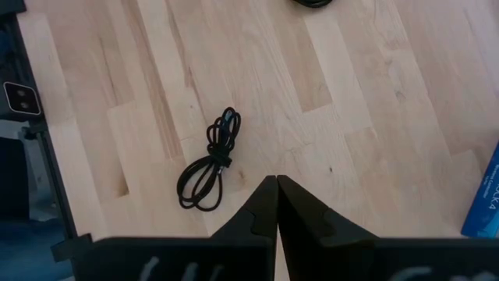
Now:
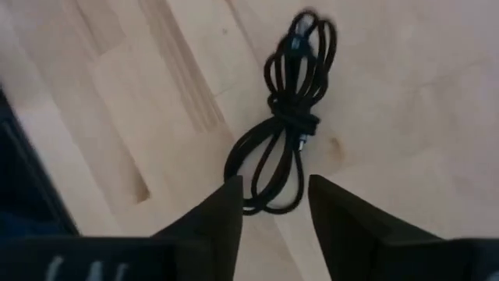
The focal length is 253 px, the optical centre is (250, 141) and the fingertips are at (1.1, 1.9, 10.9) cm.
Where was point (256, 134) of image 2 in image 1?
[200, 163]
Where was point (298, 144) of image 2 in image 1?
[218, 170]
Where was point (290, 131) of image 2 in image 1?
[216, 163]
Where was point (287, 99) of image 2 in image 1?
[217, 147]
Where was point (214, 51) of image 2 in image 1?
[184, 116]
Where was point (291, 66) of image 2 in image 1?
[221, 132]
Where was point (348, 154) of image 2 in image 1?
[248, 181]
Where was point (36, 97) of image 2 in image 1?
[66, 122]
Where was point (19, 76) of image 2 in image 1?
[58, 106]
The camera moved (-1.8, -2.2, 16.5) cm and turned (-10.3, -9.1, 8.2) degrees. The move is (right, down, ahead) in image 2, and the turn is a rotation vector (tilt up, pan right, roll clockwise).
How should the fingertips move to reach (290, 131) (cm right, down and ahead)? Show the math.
Same point in image 1: (216, 163)
Lens distortion: small
Without the rotation = (216, 163) rotated by (10.3, 9.1, -8.2) degrees = (257, 119)
Parallax in x = 257 - 290 = -33 px
Pixels from centre = 257 - 250 = 7 px
Depth = (focal length * move right - pixels from centre * move ahead) / parallax = (253 * (-1.8) - 7 * 16.5) / (-33) = (-455.4 - 115.5) / (-33) = -570.9 / (-33) = 17.3 cm
Right of the camera = (x - centre x) * depth / focal length = (290 - 250) * 17.3 / 253 = 2.7 cm
Down from the camera = (y - centre y) * depth / focal length = (131 - 141) * 17.3 / 253 = -0.7 cm
From the fingertips = (right, down, depth) - fingertips = (2.7, -0.7, 17.3) - (1.1, 1.9, 10.9) = (1.6, -2.6, 6.4) cm
Between the fingers? no
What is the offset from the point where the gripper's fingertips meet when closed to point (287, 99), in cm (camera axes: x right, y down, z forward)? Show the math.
Same point in image 1: (217, 147)
Lens distortion: small
Without the rotation = (217, 147) rotated by (10.3, 9.1, -8.2) degrees = (255, 103)
Parallax in x = 255 - 287 = -32 px
Pixels from centre = 255 - 250 = 5 px
Depth = (focal length * move right - pixels from centre * move ahead) / parallax = (253 * (-1.8) - 5 * 16.5) / (-32) = (-455.4 - 82.5) / (-32) = -537.9 / (-32) = 16.8 cm
Right of the camera = (x - centre x) * depth / focal length = (287 - 250) * 16.8 / 253 = 2.5 cm
Down from the camera = (y - centre y) * depth / focal length = (99 - 141) * 16.8 / 253 = -2.8 cm
From the fingertips = (right, down, depth) - fingertips = (2.5, -2.8, 16.8) - (1.1, 1.9, 10.9) = (1.4, -4.7, 5.9) cm
Between the fingers? no
